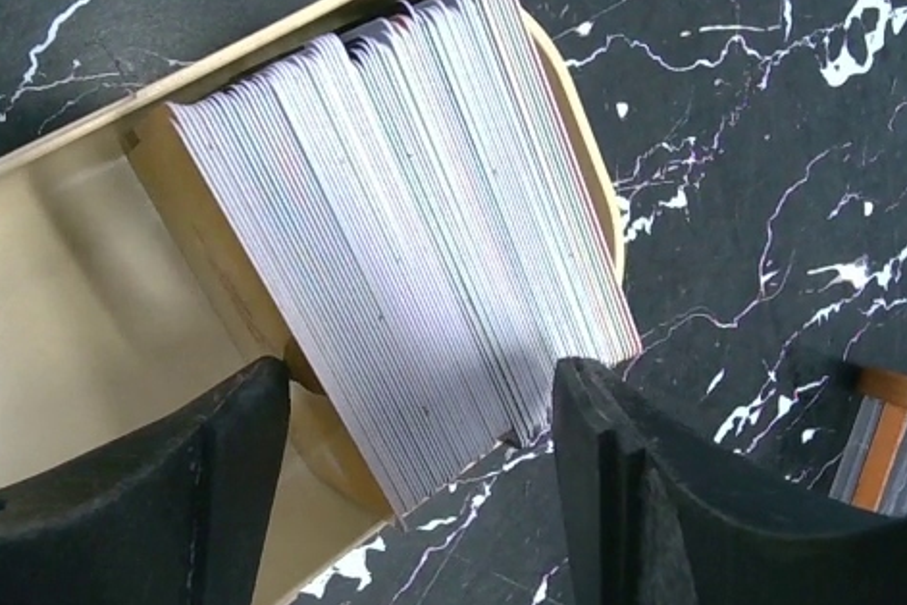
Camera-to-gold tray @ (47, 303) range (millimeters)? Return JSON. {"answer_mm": 165}
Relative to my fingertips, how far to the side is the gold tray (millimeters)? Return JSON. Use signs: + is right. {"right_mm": -82}
